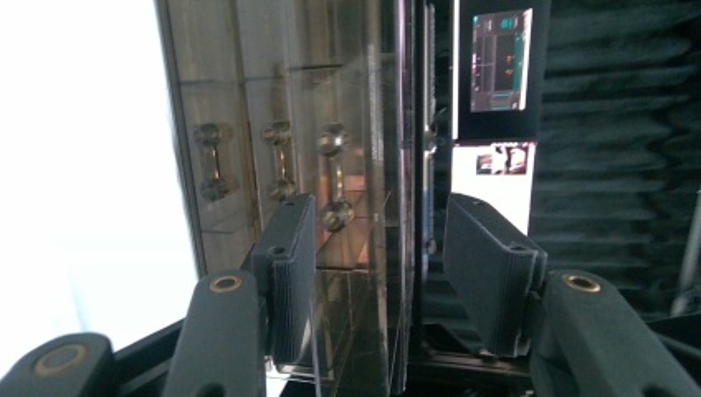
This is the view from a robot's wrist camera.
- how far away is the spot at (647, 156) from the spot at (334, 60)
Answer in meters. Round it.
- 2.5 metres
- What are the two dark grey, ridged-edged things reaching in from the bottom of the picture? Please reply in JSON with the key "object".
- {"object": "gripper fingers"}
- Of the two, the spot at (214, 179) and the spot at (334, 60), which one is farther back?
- the spot at (214, 179)
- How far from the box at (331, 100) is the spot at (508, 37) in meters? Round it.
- 1.8 metres
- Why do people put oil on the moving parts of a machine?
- Oil reduces friction, so the parts move smoothly and wear out more slowly.
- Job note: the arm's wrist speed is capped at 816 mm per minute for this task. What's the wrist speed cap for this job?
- 816 mm per minute
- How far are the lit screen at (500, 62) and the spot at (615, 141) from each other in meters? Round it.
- 0.9 metres
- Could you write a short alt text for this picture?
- A robot gripper's dark fingers straddle the edge of a clear plastic unit with shiny handles, with lit screens in the background.
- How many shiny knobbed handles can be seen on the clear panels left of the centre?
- Three handles
